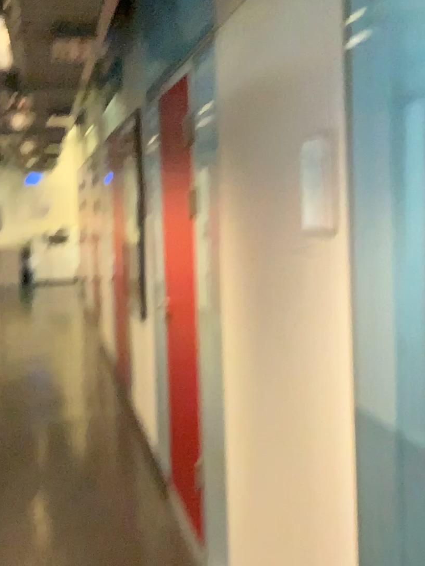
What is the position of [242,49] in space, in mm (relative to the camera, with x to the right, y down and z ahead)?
(91, -719, 2531)

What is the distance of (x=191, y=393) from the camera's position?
3.84 m

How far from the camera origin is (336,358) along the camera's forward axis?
178cm

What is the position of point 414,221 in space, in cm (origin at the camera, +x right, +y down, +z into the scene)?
(40, -12, 164)

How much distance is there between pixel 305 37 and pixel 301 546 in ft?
4.13

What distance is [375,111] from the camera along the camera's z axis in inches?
64.8

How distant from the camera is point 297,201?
6.55ft

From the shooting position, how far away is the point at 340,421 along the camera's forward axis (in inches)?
69.9

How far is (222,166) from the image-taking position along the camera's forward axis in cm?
288

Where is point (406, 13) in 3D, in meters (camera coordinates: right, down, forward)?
(0.38, -0.53, 1.59)

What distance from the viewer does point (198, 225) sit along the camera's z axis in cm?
343

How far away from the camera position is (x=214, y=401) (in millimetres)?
3194

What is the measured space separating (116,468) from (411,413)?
3505mm

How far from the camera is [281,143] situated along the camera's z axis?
2123 millimetres
